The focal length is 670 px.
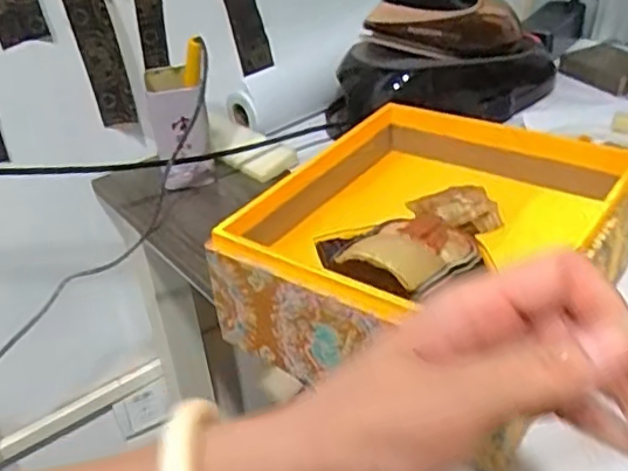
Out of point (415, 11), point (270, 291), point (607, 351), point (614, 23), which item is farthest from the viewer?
point (614, 23)

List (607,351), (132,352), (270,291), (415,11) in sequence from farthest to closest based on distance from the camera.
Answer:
1. (132,352)
2. (415,11)
3. (270,291)
4. (607,351)

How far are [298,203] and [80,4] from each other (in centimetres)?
29.8

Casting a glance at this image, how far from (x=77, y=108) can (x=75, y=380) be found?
363mm

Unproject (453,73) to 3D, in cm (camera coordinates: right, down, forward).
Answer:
(15.6, -18.5, 78.1)

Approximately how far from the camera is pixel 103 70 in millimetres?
655

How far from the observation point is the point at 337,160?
573 mm

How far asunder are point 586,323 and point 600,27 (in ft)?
2.952

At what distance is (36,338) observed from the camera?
79.0 centimetres

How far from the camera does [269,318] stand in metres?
0.473

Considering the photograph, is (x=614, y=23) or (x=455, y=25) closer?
(x=455, y=25)

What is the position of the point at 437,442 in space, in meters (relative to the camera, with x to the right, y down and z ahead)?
(0.039, 0.065, 0.215)

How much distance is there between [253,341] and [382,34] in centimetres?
39.5

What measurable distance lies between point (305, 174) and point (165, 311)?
36.0 cm

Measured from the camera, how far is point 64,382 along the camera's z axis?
83.3cm

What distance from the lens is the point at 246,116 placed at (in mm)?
785

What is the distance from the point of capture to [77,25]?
2.058 ft

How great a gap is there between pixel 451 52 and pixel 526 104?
130mm

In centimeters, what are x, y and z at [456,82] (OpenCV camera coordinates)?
(16.6, -18.0, 80.7)

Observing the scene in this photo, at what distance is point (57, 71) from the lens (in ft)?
2.117

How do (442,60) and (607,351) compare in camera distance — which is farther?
(442,60)

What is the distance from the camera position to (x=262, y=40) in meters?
0.818
